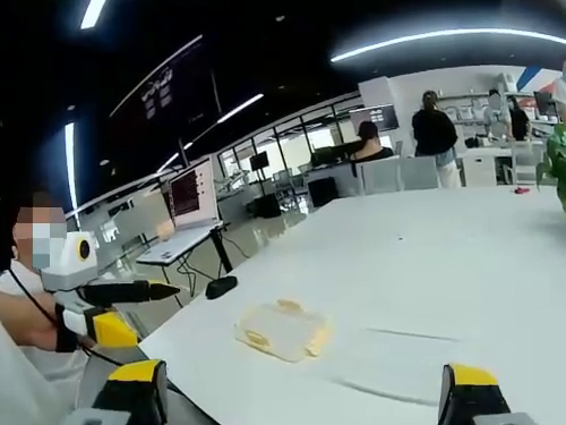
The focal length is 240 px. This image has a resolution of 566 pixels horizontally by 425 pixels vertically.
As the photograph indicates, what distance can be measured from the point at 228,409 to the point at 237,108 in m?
5.366

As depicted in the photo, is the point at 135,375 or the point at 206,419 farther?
the point at 206,419

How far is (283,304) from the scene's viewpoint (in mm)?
432

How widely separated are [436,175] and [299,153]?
4965 mm

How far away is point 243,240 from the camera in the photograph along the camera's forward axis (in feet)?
13.719

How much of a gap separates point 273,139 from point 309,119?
1.052 m

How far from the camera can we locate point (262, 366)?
12.38 inches

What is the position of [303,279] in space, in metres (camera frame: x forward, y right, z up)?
(0.554, 0.050, -0.160)

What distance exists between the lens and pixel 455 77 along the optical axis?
3.373 metres

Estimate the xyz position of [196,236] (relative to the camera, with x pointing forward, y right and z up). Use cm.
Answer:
(76.6, -29.3, -7.3)

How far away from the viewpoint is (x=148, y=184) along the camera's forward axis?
17.147ft

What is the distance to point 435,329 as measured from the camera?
0.871 feet

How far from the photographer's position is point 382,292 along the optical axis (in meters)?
0.403

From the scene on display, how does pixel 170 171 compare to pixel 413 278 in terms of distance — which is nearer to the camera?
pixel 413 278

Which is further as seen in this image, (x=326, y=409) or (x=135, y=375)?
(x=326, y=409)

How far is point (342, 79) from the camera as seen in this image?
461.7 cm

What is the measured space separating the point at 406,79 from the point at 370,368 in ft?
18.585

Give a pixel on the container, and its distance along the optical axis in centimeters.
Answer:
(282, 329), 39.2 centimeters
